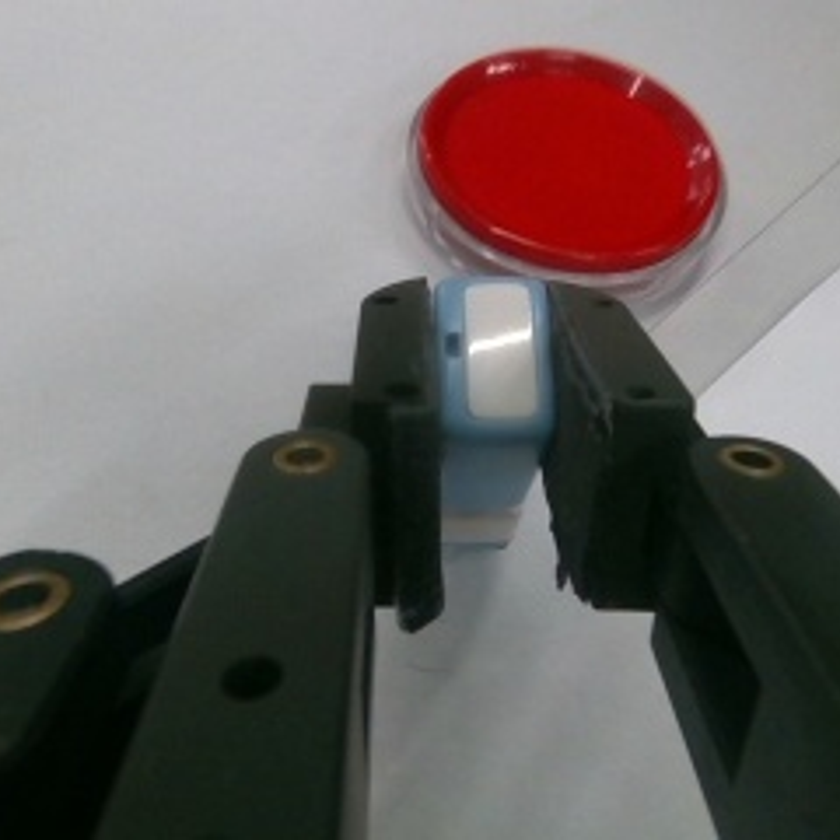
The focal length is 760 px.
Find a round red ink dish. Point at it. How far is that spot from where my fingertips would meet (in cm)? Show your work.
Where the fingertips would meet: at (467, 387), depth ≈ 10.8 cm
Round red ink dish: at (565, 166), depth ≈ 18.5 cm
Ahead = object depth − fingertip depth = 18.5 − 10.8 = 7.7 cm
Right of the fingertips ≈ 2.7 cm
Down from the fingertips ≈ -5.7 cm
Straight-line distance = √(ahead² + right² + down²) = √(7.7² + 2.7² + (-5.7)²) = 10.0 cm
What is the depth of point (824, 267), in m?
0.194
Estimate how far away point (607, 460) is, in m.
0.085
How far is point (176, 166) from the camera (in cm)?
18.9
